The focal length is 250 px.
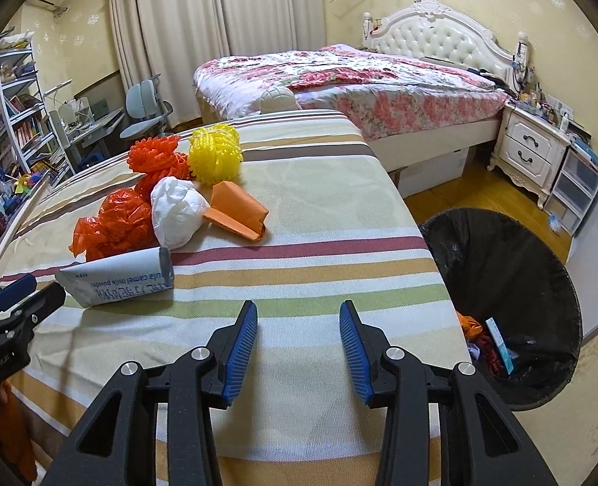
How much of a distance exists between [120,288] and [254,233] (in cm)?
10.1

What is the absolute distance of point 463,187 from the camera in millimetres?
1222

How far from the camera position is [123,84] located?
1668mm

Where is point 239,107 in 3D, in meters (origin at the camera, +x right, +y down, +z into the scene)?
(-0.163, -0.372, 0.588)

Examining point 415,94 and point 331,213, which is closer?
point 331,213

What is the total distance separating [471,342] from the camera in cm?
27.0

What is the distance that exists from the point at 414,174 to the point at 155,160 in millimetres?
1175

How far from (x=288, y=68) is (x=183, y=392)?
102.6 centimetres

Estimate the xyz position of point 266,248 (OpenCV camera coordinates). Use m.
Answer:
(-0.021, 0.004, 0.163)

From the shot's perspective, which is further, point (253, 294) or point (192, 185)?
point (192, 185)

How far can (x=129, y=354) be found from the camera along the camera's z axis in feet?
0.366

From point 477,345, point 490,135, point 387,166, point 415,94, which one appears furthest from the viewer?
point 490,135

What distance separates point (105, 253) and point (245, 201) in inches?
4.59

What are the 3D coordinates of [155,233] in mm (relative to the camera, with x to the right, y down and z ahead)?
(-103, -7, 154)

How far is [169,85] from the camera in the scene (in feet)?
6.517

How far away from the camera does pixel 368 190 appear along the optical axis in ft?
0.664

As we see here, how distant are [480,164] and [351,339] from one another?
199.7 cm

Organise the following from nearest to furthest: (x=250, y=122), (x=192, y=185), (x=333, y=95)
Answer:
(x=192, y=185)
(x=250, y=122)
(x=333, y=95)

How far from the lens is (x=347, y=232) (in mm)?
168

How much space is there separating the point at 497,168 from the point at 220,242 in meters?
2.022

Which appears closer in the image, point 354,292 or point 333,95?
point 354,292

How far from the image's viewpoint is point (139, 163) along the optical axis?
0.531 feet

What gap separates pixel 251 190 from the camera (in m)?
0.212
